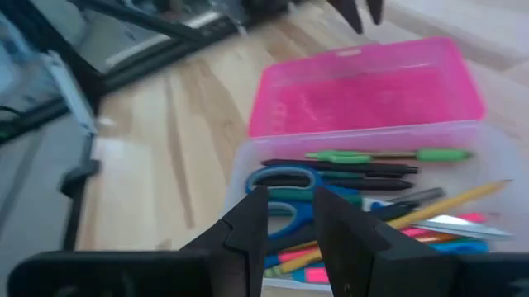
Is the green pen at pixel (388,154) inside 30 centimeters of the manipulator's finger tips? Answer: yes
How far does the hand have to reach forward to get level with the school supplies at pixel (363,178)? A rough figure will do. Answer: 12 centimeters
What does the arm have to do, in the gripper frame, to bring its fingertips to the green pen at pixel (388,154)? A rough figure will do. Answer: 11 centimeters right; 4 centimeters down; 14 centimeters forward
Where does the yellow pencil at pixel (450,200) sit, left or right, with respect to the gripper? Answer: right
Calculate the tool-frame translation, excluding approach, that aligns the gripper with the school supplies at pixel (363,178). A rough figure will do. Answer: 8 centimeters right; 5 centimeters down
